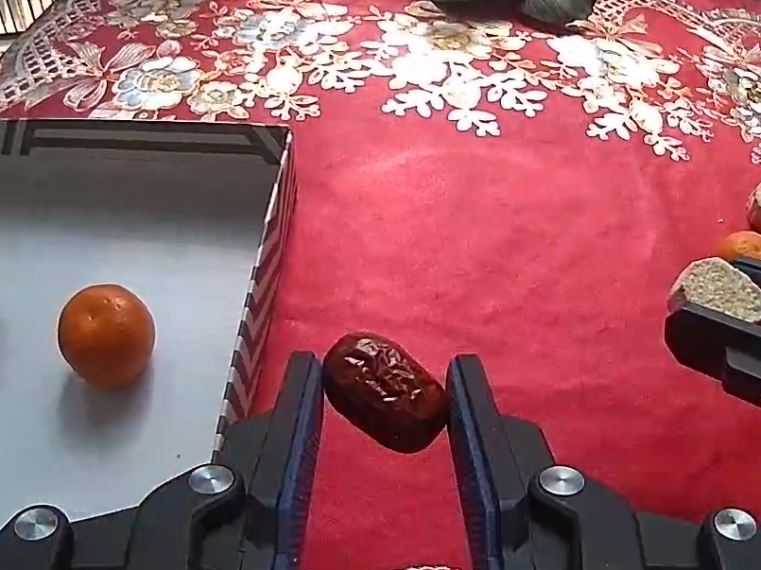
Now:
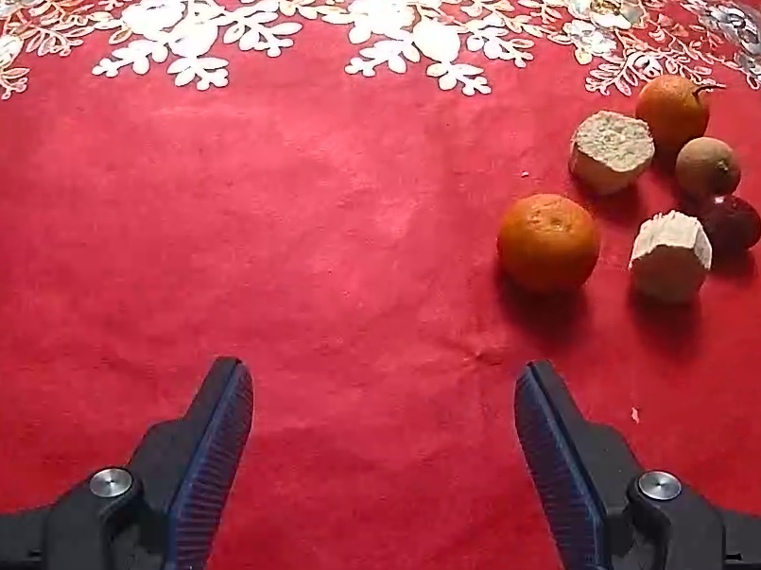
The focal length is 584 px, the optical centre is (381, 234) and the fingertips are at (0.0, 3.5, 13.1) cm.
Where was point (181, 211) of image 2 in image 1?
[485, 228]
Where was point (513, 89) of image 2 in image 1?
[704, 158]
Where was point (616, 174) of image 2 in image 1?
out of view
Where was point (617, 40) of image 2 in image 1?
out of view
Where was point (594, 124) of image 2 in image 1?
out of view
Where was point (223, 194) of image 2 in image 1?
[515, 219]
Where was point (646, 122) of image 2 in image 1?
out of view
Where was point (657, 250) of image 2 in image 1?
out of view
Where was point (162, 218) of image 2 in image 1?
[469, 233]
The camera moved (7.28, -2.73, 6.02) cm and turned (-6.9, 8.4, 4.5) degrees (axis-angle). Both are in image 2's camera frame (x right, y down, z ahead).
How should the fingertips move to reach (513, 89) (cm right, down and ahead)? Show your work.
In image 1: (704, 158)
Lens distortion: too large to triangulate
Depth ≈ 23.6 cm
Right of the camera ≈ 5.6 cm
Down from the camera ≈ -6.1 cm
From the fingertips = (right, down, depth) - fingertips = (5.6, -6.1, 23.6) - (0.0, 3.5, 13.1) = (5.6, -9.6, 10.5) cm
Between the fingers? no
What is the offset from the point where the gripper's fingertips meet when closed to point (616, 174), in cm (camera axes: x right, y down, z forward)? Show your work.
In image 1: out of view, so can't triangulate
Depth ≈ 19.9 cm
Right of the camera ≈ 8.5 cm
Down from the camera ≈ -2.2 cm
From the fingertips = (right, down, depth) - fingertips = (8.5, -2.2, 19.9) - (0.0, 3.5, 13.1) = (8.5, -5.7, 6.8) cm
Between the fingers? no
